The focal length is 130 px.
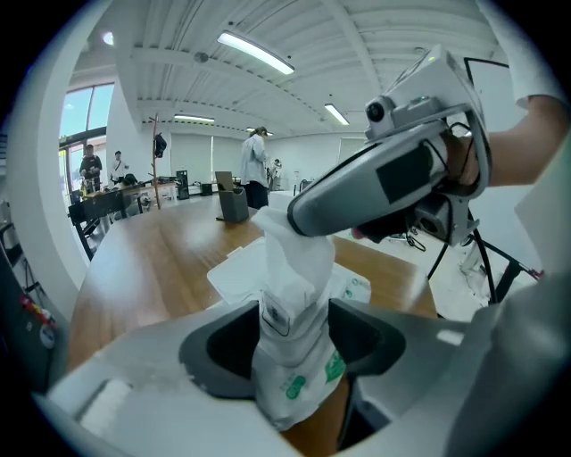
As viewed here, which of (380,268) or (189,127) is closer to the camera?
(380,268)

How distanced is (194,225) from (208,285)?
11.02 inches

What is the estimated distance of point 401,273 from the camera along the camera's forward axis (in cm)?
22.7

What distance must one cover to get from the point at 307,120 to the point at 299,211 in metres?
4.874

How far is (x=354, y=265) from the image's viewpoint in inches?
9.95

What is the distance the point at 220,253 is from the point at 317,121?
15.798ft

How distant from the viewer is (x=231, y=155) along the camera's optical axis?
4786 mm

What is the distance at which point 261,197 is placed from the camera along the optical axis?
1.672 m

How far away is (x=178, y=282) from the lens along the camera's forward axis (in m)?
0.168

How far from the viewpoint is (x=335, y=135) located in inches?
153.94

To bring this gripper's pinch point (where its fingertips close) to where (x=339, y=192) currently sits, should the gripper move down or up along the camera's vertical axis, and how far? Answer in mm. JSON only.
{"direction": "up", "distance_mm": 71}

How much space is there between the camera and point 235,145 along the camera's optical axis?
15.403ft

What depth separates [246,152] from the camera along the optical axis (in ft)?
4.754

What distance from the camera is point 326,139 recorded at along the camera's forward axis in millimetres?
4101

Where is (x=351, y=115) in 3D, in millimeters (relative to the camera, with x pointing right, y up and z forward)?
(1660, 3088, 2709)

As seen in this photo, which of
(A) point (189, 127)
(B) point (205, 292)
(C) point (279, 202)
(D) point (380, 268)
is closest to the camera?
(B) point (205, 292)

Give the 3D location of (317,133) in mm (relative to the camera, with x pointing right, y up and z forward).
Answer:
(1041, 3570, 4175)

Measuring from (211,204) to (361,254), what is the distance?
0.661 meters

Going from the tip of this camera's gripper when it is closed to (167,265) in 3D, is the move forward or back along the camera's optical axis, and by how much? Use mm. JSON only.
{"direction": "forward", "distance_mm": 86}

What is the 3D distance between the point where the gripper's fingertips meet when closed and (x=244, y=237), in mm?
250

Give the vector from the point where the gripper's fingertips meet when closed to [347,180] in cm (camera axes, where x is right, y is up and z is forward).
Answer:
(1.7, 7.5, -5.7)

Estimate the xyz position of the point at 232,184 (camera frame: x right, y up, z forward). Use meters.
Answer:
(-0.195, 0.166, 0.435)

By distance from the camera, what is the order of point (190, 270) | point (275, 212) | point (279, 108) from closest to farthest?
point (275, 212)
point (190, 270)
point (279, 108)

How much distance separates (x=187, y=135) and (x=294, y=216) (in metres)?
6.086

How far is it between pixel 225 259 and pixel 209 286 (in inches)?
2.73

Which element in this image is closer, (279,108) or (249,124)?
(279,108)

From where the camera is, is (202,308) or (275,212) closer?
(275,212)
